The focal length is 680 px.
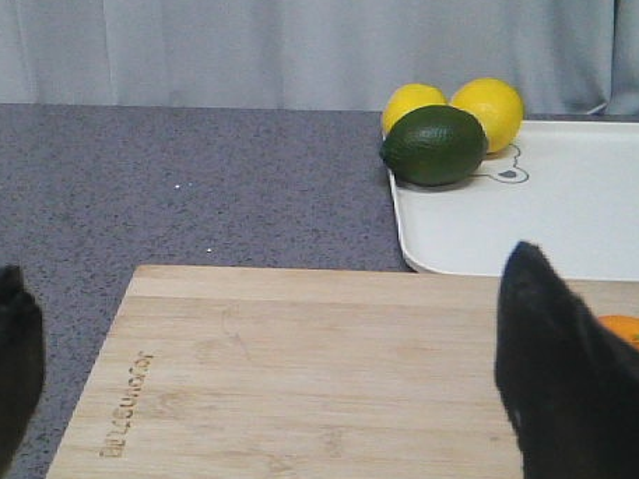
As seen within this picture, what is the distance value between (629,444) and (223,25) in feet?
2.177

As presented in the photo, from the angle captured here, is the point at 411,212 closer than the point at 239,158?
Yes

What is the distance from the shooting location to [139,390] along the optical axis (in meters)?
0.359

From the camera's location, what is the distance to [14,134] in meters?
0.660

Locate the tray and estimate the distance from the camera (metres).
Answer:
[592,204], 0.565 metres

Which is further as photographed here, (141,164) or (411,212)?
(141,164)

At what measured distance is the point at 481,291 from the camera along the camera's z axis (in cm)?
43.8

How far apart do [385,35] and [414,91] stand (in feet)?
0.309

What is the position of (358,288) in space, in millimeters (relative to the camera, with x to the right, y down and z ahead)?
(24, 30, 437)

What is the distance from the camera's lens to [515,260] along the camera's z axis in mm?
106

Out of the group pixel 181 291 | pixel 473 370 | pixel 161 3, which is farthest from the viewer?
pixel 161 3

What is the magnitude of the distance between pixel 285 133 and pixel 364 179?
123 mm

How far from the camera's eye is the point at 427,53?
0.698 meters

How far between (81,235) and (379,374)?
0.261 m

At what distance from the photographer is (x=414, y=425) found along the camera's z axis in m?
0.347

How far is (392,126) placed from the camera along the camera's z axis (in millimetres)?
609

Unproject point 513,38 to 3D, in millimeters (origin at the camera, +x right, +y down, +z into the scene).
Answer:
(197, -204, 692)

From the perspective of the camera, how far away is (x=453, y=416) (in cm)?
35.2
